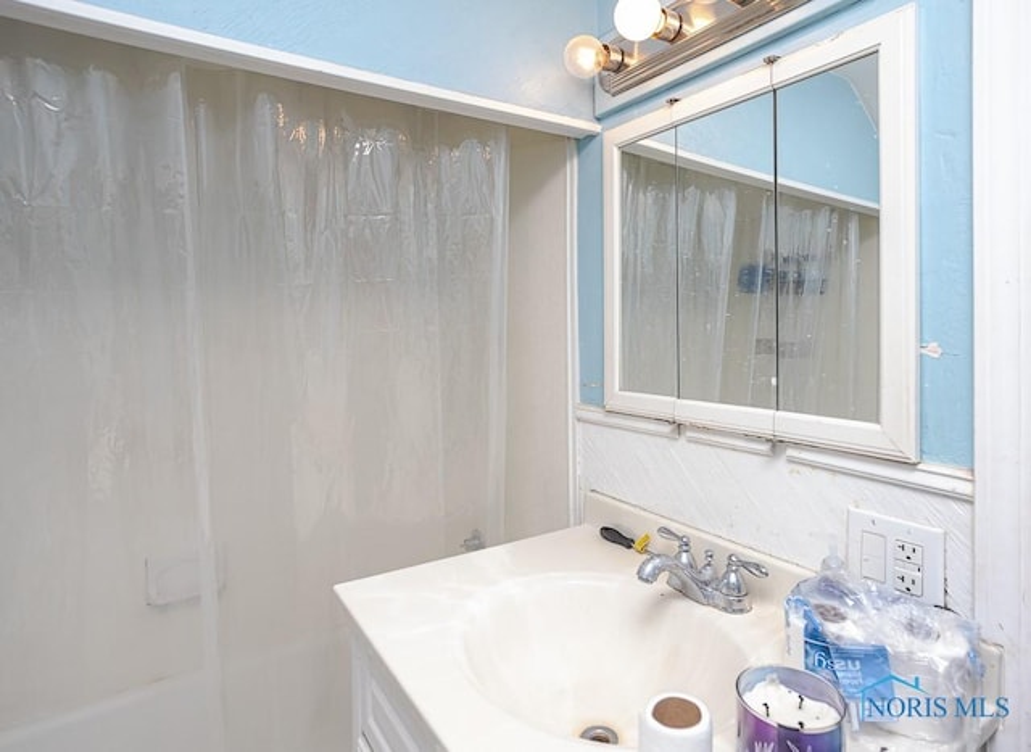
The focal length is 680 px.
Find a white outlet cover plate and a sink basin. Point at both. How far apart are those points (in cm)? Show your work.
White outlet cover plate: pixel (891, 540), depth: about 78.4 cm
Sink basin: pixel (604, 649), depth: about 95.3 cm
Offset in the image plane: about 36.3 cm
Depth offset = 95.3 - 78.4 = 16.9 cm
Distance = sqrt(offset in the image plane^2 + depth offset^2) = sqrt(36.3^2 + 16.9^2) = 40.0 cm
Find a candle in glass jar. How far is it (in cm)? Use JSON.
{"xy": [790, 706], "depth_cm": 62.6}
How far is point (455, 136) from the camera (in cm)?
125.7
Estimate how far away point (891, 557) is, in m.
0.79
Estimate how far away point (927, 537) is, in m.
0.75
